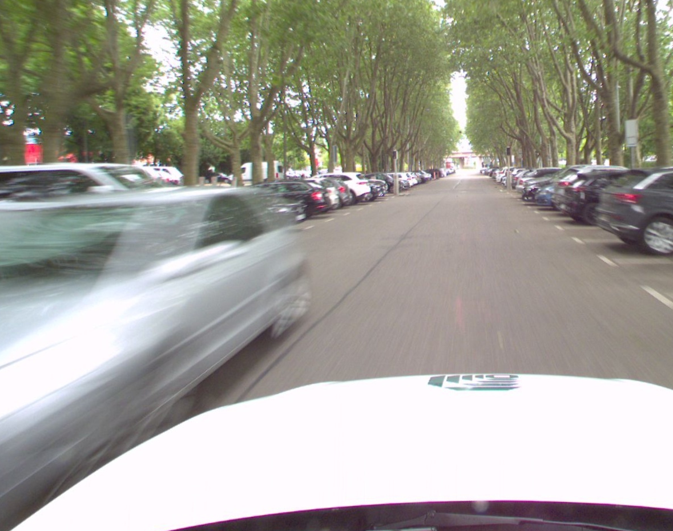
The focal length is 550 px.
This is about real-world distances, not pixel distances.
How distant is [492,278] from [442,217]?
9794 mm

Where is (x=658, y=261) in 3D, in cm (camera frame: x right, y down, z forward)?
(498, 3, 792)

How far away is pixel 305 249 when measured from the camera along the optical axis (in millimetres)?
6011

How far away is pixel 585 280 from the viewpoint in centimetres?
678

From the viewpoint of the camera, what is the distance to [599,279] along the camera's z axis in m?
6.91

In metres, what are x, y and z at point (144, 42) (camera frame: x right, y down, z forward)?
(-5.29, -6.18, 16.33)

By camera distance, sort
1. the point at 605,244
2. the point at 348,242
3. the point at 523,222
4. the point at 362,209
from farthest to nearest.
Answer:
the point at 362,209, the point at 523,222, the point at 348,242, the point at 605,244

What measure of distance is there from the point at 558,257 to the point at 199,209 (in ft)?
18.2

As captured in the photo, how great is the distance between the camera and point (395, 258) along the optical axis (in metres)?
9.55

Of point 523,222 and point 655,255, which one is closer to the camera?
point 655,255

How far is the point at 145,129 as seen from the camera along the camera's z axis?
65679 mm

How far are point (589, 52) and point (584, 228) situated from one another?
19.3 metres

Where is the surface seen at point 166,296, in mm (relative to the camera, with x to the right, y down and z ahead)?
(-959, 156, 3678)

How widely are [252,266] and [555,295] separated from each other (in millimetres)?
3501

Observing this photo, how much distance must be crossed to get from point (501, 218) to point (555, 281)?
9067 mm

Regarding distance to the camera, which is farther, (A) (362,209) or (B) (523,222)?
(A) (362,209)

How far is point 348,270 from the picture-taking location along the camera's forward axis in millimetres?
8899

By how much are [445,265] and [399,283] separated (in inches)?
58.0

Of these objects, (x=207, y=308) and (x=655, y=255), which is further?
(x=655, y=255)

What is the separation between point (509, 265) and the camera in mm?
8204

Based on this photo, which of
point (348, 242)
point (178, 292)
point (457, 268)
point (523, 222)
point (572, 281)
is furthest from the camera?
point (523, 222)

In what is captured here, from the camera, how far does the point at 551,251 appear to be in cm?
942

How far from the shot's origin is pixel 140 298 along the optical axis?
362 centimetres
